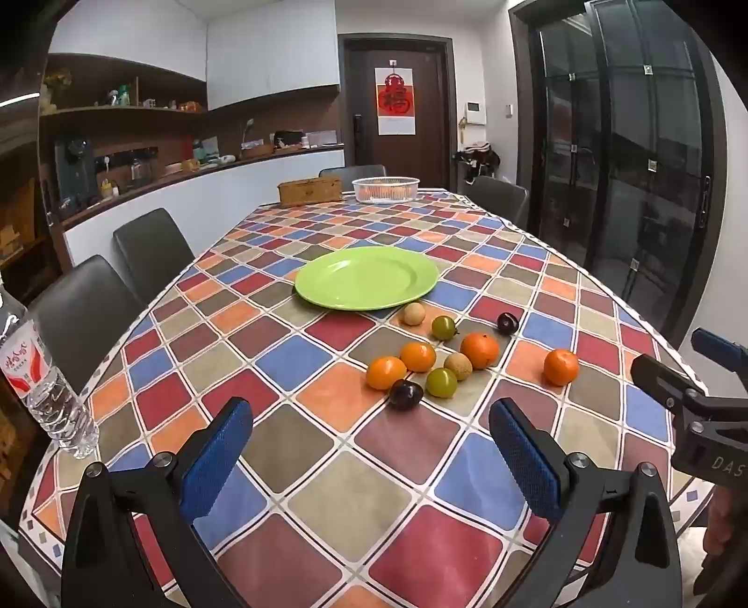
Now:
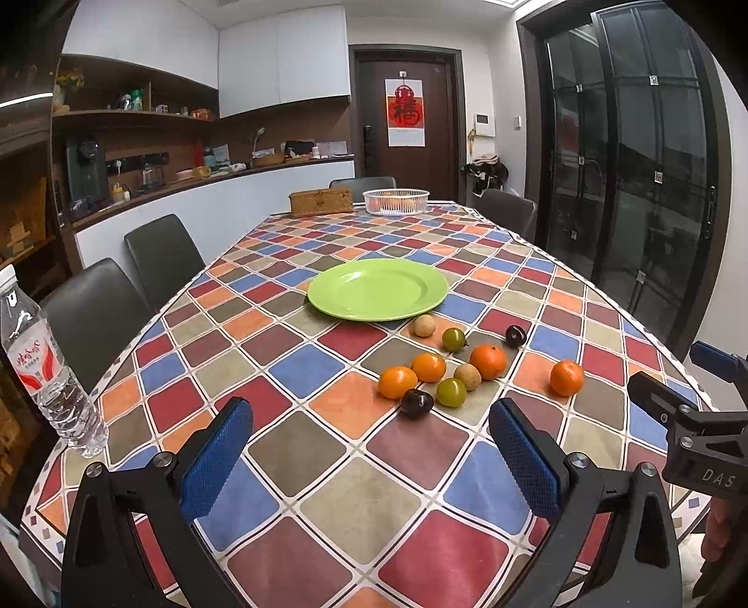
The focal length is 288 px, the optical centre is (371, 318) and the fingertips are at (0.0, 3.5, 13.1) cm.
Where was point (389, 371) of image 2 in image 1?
[377, 361]
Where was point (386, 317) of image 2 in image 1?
[375, 306]
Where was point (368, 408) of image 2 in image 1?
[356, 400]
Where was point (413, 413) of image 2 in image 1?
[402, 404]
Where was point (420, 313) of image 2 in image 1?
[410, 301]
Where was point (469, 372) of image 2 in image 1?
[460, 361]
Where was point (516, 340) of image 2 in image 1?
[508, 327]
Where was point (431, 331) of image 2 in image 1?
[420, 319]
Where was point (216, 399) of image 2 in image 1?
[203, 393]
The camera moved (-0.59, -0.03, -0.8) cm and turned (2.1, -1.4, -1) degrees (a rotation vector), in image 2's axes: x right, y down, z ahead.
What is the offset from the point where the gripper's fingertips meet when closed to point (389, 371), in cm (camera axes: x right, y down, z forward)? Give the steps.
In image 1: (377, 361)
Lens distortion: small
Without the rotation = (377, 361) rotated by (-2.1, 1.4, 1) degrees = (383, 372)
Disparity in x = 383 − 389 = -6 px, too small to triangulate
Depth ≈ 26.5 cm
Right of the camera = (x − centre x) × depth ÷ focal length = (389 − 371) × 26.5 ÷ 288 = 1.7 cm
Down from the camera = (y − centre y) × depth ÷ focal length = (371 − 318) × 26.5 ÷ 288 = 4.9 cm
From the fingertips = (right, down, depth) − fingertips = (1.7, 4.9, 26.5) − (0.0, 3.5, 13.1) = (1.7, 1.4, 13.4) cm
Is that point where the fingertips would close? no
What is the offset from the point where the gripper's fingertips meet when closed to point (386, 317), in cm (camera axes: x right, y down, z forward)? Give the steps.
In image 1: (375, 306)
Lens distortion: small
Without the rotation = (375, 306) rotated by (-2.1, 1.4, 1) degrees = (382, 317)
Disparity in x = 382 − 386 = -4 px, too small to triangulate
Depth ≈ 36.2 cm
Right of the camera ≈ 2.0 cm
Down from the camera ≈ 0.0 cm
From the fingertips = (right, down, depth) − fingertips = (2.0, 0.0, 36.2) − (0.0, 3.5, 13.1) = (2.0, -3.5, 23.1) cm
Is that point where the fingertips would close? no
